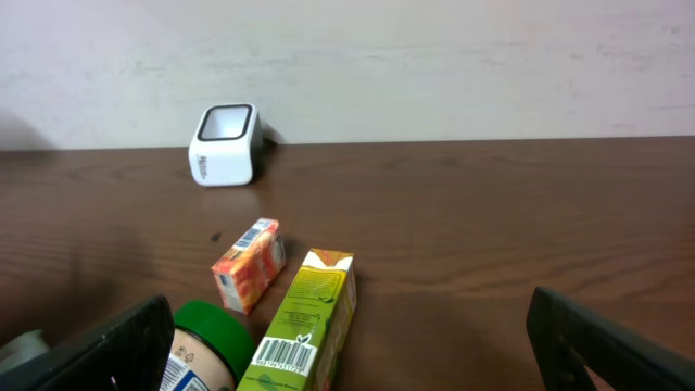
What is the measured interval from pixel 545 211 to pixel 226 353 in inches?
14.66

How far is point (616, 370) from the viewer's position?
2.59 inches

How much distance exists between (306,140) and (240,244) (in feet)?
1.15

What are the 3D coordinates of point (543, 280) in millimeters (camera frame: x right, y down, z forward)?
(180, 79, 317)

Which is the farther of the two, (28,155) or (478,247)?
(28,155)

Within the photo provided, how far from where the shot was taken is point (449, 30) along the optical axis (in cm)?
51.1

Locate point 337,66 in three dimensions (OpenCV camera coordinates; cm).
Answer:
(-1.1, -20.0, 55.4)

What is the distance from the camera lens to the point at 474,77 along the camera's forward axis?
0.54m

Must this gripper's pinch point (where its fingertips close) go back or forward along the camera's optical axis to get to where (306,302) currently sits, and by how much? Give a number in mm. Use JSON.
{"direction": "forward", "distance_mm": 142}

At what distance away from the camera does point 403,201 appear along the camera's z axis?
0.45m

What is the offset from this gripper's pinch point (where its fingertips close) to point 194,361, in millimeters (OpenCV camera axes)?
(-87, 63, 111)

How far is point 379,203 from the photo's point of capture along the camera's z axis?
0.45m

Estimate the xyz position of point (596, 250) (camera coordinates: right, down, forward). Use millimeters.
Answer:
(250, 56, 346)

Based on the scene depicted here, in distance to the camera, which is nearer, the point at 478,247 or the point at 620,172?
the point at 478,247

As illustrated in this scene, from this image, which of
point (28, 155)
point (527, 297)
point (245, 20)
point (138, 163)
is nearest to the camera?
point (527, 297)

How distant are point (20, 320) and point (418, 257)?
0.37 metres

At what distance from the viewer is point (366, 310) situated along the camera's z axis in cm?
30.2

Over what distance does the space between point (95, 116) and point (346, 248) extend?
56.8cm

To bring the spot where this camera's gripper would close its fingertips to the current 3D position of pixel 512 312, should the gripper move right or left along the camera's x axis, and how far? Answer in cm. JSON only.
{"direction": "right", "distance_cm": 13.9}

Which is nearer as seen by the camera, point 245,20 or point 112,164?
point 245,20

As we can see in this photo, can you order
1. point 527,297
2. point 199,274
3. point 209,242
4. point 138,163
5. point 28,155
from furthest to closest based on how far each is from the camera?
point 28,155 → point 138,163 → point 209,242 → point 199,274 → point 527,297

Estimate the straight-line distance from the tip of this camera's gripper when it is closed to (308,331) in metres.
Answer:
0.13

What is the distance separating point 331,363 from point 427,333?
8.4cm

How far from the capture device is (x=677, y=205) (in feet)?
1.32

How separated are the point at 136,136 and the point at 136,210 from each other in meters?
0.25

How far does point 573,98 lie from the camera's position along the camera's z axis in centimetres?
54.6

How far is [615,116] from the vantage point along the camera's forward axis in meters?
0.56
